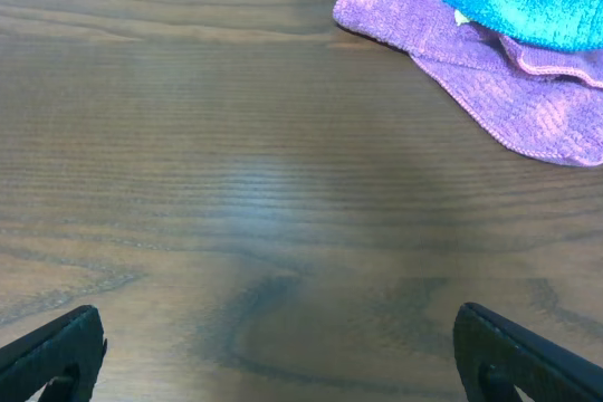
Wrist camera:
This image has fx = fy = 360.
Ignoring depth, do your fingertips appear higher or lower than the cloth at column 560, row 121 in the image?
Lower.
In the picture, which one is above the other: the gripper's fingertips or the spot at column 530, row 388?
The gripper's fingertips.
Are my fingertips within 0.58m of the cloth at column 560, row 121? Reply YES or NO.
YES.
